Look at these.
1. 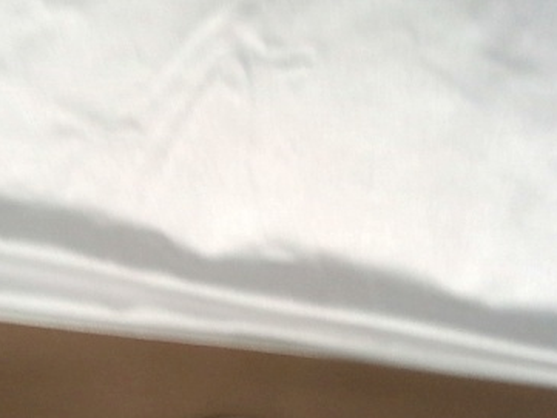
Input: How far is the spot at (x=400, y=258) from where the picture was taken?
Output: 39.8 centimeters
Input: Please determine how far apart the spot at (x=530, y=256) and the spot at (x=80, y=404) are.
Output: 30.9 centimeters
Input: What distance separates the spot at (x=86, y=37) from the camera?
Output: 35.8 centimeters
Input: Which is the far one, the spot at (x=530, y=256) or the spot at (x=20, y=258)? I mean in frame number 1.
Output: the spot at (x=530, y=256)
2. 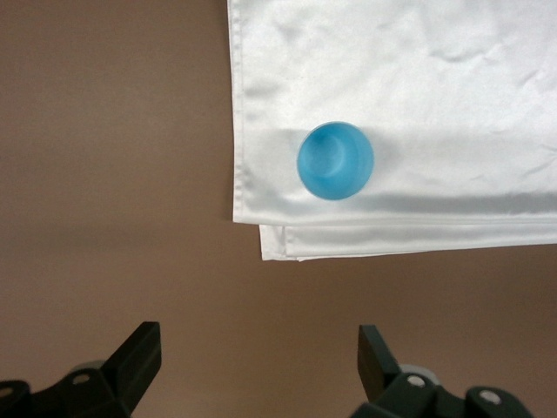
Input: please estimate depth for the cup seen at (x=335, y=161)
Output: 39.4 centimeters
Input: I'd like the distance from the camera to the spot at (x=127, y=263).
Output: 43.3 centimeters
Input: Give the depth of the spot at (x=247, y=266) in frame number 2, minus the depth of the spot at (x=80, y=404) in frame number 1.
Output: 9.2 centimeters
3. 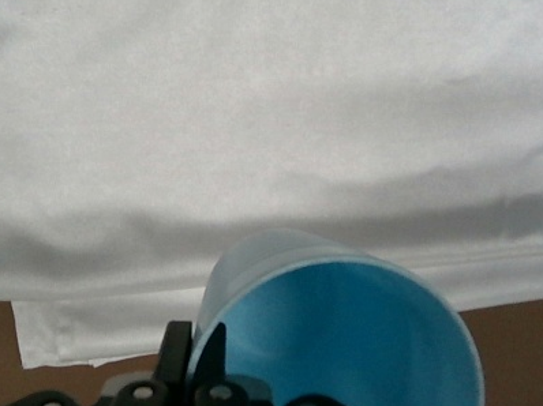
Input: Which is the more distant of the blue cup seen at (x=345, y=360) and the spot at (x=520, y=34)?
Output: the spot at (x=520, y=34)
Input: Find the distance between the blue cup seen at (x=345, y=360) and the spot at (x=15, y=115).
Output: 23.4 centimeters
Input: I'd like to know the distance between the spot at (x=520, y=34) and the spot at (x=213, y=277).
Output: 24.9 centimeters
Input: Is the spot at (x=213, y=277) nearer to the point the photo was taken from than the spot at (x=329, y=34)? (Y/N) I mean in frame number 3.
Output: Y
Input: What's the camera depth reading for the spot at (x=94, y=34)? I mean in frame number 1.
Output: 35.9 centimeters
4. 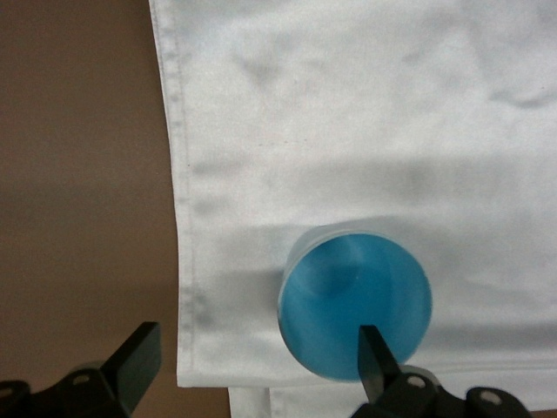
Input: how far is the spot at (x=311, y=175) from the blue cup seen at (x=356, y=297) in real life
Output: 9.1 centimeters
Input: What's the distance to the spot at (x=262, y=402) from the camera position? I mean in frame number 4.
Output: 25.2 centimeters
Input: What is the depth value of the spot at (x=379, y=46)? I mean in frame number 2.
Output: 37.9 centimeters
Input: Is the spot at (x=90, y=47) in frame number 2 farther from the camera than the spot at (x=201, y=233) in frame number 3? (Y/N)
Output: Y
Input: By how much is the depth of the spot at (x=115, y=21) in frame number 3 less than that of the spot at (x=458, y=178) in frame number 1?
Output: 11.3 centimeters
